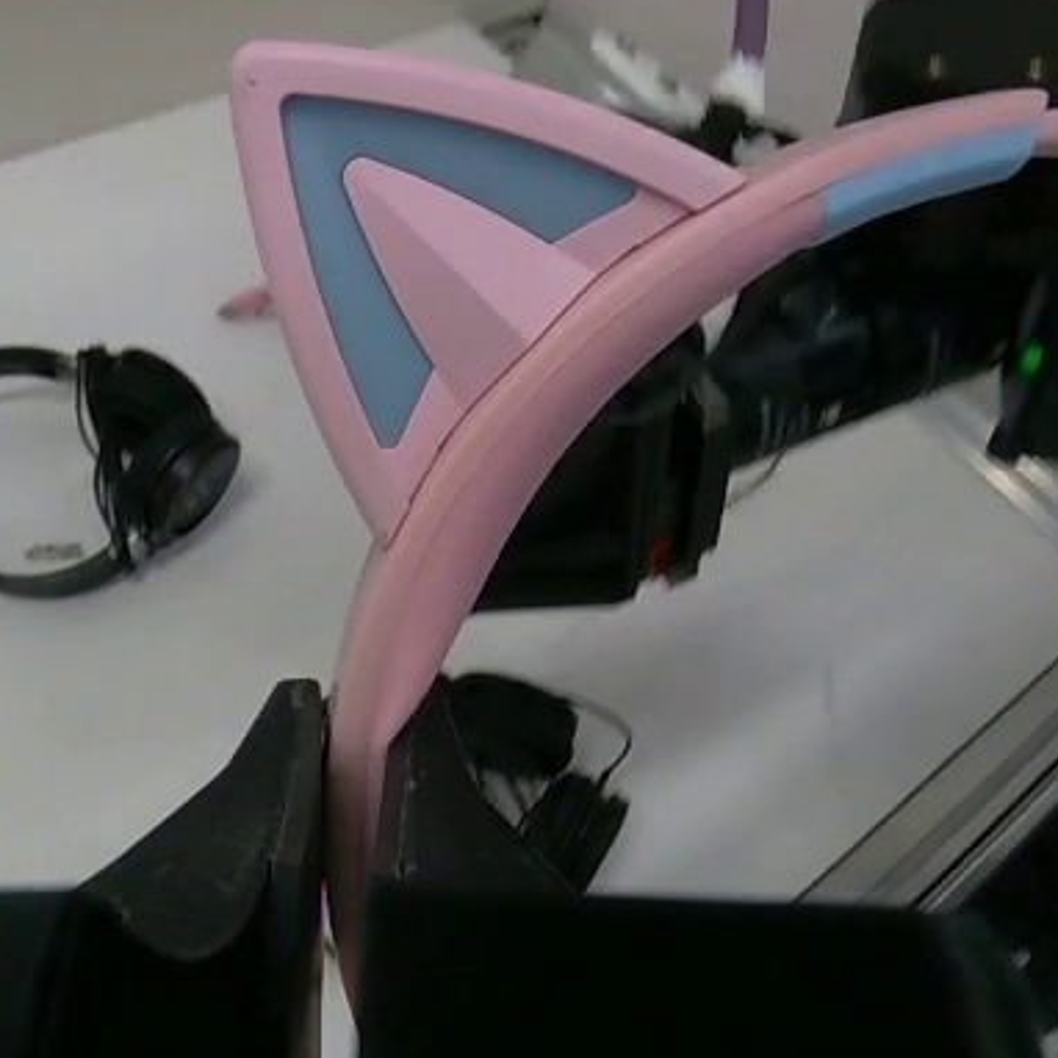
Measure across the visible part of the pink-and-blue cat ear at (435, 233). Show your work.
Actual span ≈ 3.9 cm
Endpoints: (248, 48), (539, 336)
Span in pixels = √((539 - 248)² + (336 - 48)²) = 409 px
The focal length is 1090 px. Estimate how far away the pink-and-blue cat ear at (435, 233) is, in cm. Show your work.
Depth = focal length × actual span / span in pixels = 1090 × 3.9 / 409 = 10.4 cm
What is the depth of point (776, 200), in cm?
10.3
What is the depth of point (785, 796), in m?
0.59
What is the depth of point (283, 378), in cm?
69.1
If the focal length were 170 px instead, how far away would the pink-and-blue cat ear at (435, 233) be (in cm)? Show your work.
Depth = focal length × actual span / span in pixels = 170 × 3.9 / 409 = 1.6 cm
